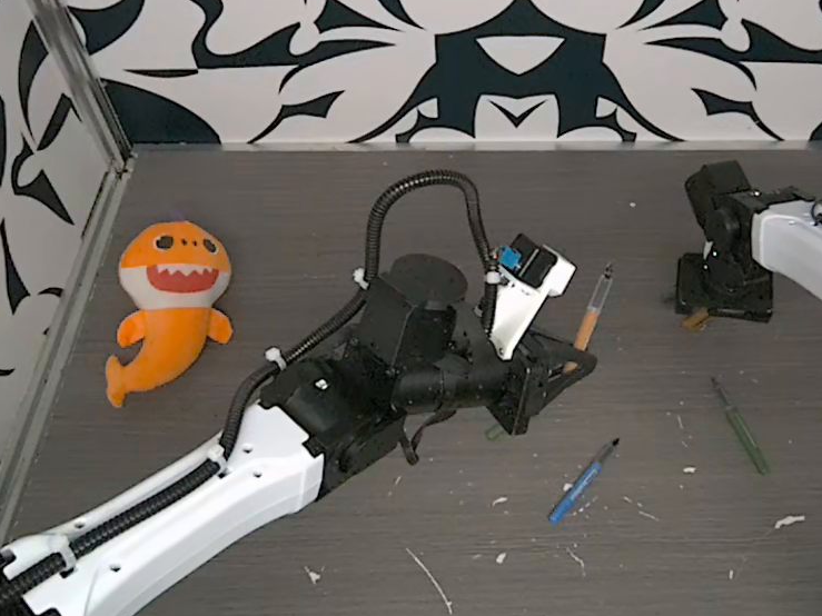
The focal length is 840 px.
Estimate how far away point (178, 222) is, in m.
1.039
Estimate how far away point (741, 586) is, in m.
0.852
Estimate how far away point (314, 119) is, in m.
1.259
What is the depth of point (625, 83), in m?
1.223
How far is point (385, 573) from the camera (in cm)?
85.7
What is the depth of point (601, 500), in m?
0.902
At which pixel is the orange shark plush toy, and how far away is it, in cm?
(175, 274), 98.8 cm
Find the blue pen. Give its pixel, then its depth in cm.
(583, 482), 91.2 cm
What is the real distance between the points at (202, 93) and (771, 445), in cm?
89.4
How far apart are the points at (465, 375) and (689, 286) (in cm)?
41.4
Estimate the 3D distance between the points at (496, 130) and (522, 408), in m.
0.686
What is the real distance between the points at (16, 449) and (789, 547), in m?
0.880
